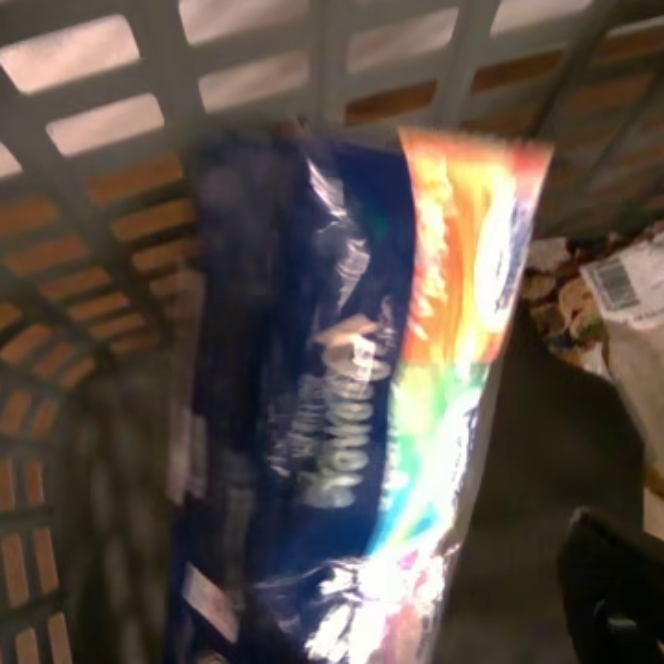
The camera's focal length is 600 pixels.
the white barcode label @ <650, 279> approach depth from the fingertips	17.1 centimeters.
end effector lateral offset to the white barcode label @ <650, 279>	16.6 centimeters right.
